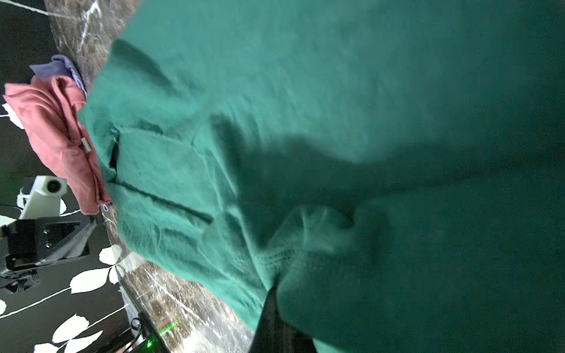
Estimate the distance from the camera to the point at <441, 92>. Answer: About 69mm
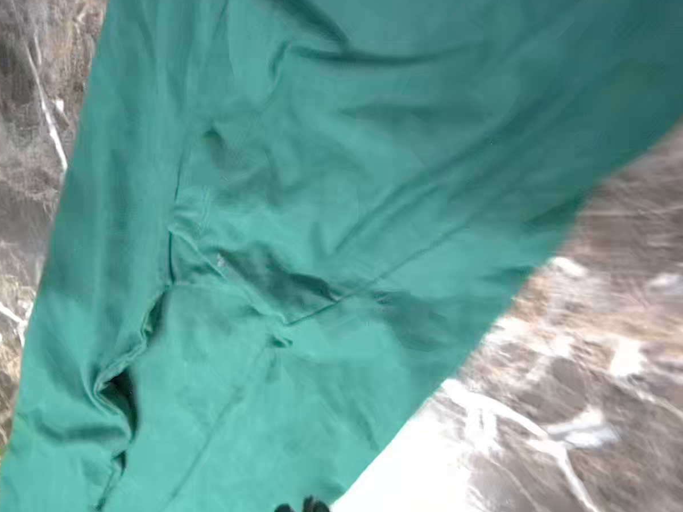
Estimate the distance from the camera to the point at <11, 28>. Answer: About 269mm
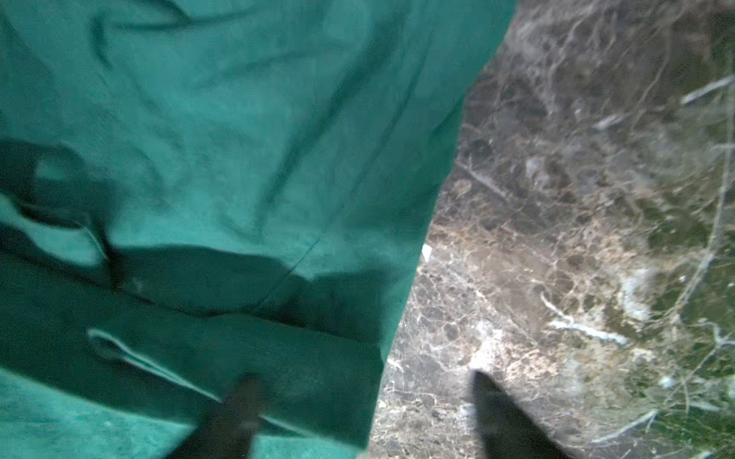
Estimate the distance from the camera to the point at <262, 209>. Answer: About 127mm
